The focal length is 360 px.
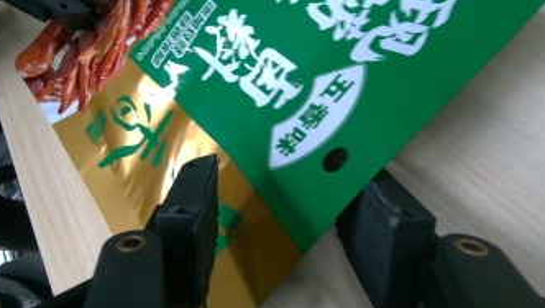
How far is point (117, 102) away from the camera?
0.162 meters

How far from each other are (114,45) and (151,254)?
0.465 ft

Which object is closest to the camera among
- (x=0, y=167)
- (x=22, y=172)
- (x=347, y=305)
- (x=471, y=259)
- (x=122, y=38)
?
(x=471, y=259)

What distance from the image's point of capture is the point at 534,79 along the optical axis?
10.5 cm

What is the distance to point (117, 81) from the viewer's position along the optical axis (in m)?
0.165

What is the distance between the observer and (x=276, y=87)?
0.128 meters

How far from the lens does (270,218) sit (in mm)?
112

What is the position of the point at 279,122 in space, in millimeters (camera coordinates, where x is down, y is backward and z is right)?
(-11, -123, 2)

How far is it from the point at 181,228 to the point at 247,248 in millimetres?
47

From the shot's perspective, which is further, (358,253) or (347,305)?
(347,305)

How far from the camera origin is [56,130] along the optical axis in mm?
183

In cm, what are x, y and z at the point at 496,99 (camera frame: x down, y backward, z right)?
(-1.6, -10.8, 6.4)

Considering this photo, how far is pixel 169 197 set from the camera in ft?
0.251

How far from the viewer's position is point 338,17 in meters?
0.125

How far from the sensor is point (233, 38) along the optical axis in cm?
14.1

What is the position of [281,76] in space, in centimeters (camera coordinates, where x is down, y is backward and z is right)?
(-2.8, -12.8, 0.3)

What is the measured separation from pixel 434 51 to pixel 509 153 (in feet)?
0.114

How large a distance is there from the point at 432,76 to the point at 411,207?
0.156 feet

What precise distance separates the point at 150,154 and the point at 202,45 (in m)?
0.051

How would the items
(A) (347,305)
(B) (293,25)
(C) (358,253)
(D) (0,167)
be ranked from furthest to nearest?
(D) (0,167)
(B) (293,25)
(A) (347,305)
(C) (358,253)

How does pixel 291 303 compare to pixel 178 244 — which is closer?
pixel 178 244

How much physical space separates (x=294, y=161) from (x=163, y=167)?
58mm
